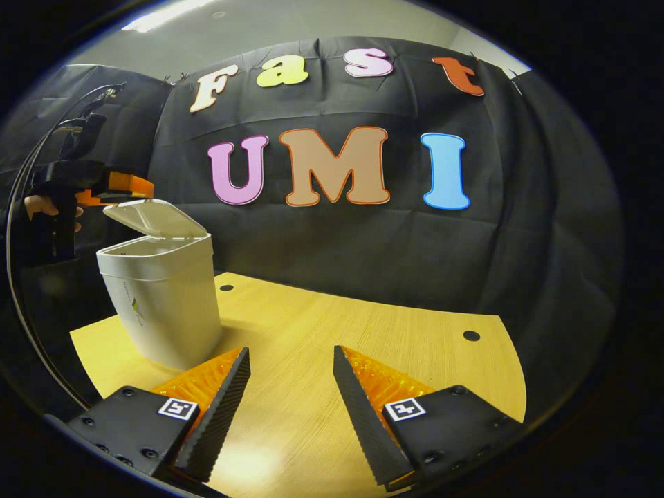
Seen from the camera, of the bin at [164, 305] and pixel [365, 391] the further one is the bin at [164, 305].
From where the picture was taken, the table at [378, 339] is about 19.9 inches away.
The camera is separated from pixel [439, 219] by 25.3 inches.
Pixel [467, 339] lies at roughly 19.3 inches from the camera.
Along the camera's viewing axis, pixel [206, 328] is 14.8 inches out.
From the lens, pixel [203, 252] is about 13.9 inches away.
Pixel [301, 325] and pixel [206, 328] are 9.9 inches apart.
